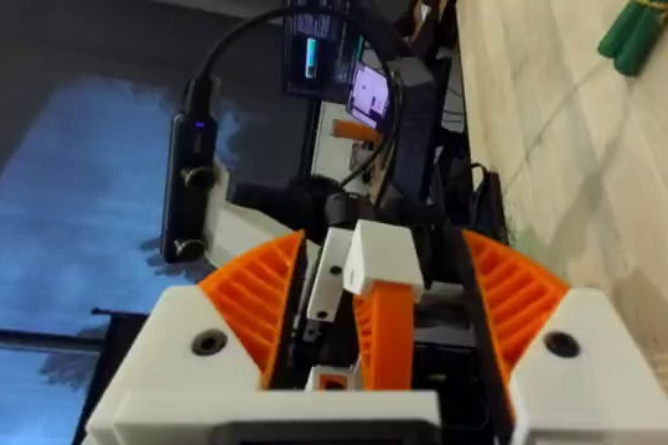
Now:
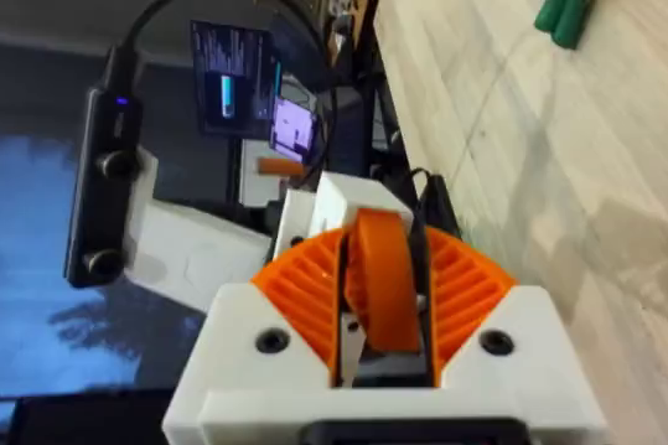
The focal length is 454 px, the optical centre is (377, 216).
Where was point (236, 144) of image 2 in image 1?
[315, 105]
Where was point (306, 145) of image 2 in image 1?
[381, 112]
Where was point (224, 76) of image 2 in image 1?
[310, 38]
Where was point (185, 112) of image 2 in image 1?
[271, 69]
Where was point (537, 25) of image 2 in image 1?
[599, 50]
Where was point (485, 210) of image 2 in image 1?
[533, 220]
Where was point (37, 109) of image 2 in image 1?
[143, 57]
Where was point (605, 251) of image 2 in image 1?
[630, 279]
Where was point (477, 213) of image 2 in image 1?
[524, 217]
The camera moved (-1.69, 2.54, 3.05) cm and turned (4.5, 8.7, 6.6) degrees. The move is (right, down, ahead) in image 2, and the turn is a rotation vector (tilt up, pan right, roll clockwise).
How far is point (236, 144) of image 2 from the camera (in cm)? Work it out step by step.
Same point in image 1: (315, 105)
Lens distortion: small
Corrected for the turn = (315, 105) rotated by (-4.5, -8.7, -6.6) degrees = (234, 151)
Parallax in y = 151 - 144 = 7 px, too small to triangulate
Estimated depth ~ 224.1 cm
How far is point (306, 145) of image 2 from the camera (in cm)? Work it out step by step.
Same point in image 1: (381, 112)
Lens distortion: small
Corrected for the turn = (381, 112) rotated by (-4.5, -8.7, -6.6) degrees = (302, 152)
Parallax in y = 152 - 145 = 7 px, too small to triangulate
Estimated depth ~ 171.8 cm
